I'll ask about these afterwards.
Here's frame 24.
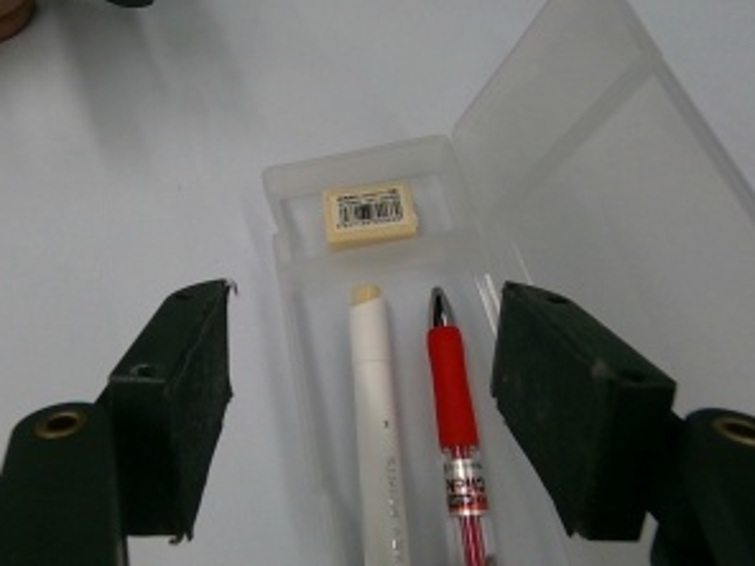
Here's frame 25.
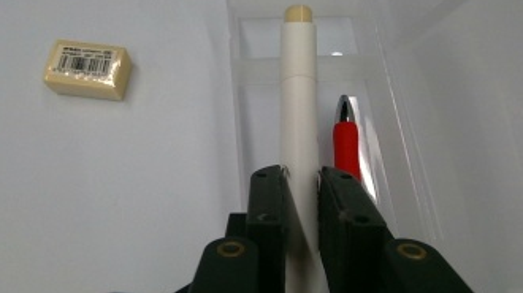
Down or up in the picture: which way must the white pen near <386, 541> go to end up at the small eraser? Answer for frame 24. Up.
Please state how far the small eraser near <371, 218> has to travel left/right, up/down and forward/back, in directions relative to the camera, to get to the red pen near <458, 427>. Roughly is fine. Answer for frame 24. Right by 1 inch, down by 3 inches, back by 1 inch.
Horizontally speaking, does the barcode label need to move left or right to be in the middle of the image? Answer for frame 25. Right.
